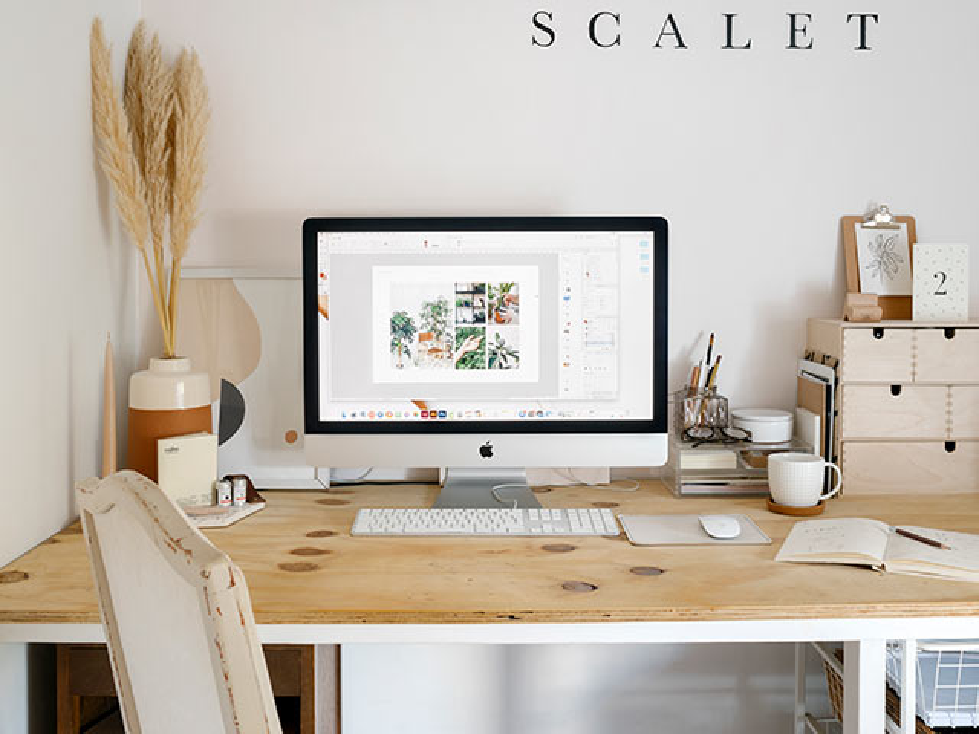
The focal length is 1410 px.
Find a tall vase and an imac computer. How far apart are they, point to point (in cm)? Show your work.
Tall vase: pixel (165, 409), depth ≈ 241.5 cm
Imac computer: pixel (484, 346), depth ≈ 242.3 cm
Offset in the image plane ≈ 55.5 cm
Depth offset = 242.3 − 241.5 = 0.8 cm
Total distance = √(offset in the image plane² + depth offset²) = √(55.5² + 0.8²) = 55.5 cm
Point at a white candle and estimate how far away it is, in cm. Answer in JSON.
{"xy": [109, 415], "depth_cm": 237.1}
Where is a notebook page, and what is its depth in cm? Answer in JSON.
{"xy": [835, 542], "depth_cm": 215.6}
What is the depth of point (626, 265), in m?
2.42
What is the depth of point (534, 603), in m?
1.98
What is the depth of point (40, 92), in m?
2.20
